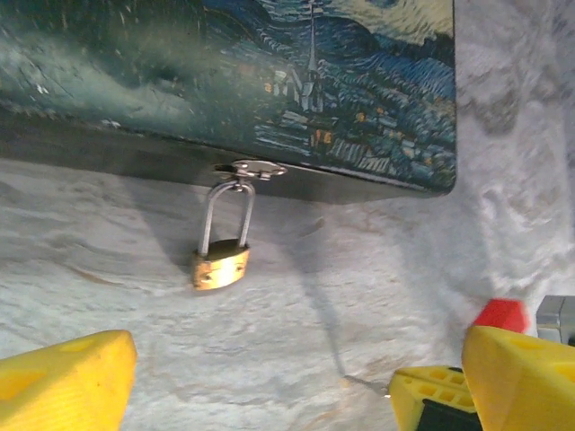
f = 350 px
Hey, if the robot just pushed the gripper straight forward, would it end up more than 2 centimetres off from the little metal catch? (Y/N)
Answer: Y
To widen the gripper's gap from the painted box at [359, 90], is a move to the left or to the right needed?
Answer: left
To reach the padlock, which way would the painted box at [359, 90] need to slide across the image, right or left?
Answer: left
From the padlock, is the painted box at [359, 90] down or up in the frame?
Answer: up
